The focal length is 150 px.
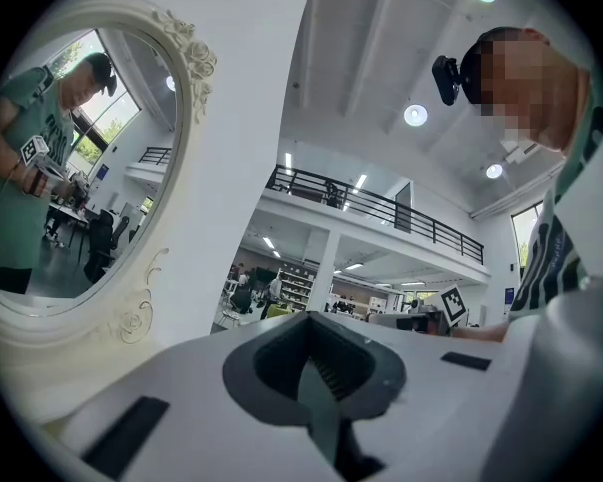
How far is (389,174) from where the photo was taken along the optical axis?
13.445 ft

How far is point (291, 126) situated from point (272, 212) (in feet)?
9.79

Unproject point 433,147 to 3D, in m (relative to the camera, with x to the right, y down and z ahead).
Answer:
(4.001, -2.847, 3.231)

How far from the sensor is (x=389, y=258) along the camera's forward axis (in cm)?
338.2

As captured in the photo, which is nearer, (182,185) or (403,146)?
(182,185)

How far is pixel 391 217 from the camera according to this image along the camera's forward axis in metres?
3.27

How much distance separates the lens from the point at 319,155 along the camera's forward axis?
14.580 ft

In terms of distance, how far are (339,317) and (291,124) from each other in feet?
16.97

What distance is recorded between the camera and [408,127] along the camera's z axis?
123.00 inches

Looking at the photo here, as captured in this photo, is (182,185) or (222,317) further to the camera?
(222,317)

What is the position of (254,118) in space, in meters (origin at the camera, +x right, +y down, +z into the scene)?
(-0.220, -0.566, 0.568)

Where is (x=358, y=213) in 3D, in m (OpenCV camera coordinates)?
(1.302, -0.631, 3.292)

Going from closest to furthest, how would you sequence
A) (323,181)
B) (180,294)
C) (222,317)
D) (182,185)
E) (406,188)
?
(182,185) < (180,294) < (222,317) < (323,181) < (406,188)

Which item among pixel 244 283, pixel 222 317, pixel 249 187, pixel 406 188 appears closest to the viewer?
pixel 249 187

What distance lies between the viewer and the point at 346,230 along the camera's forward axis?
9.524ft

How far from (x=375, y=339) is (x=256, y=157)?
925mm

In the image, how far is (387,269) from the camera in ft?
13.97

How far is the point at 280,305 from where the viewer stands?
3.85m

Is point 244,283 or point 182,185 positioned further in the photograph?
point 244,283

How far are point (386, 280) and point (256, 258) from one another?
515.3 centimetres

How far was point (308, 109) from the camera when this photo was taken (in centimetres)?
366.2

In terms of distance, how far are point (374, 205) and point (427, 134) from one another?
293.6cm

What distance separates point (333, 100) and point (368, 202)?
3.29 meters
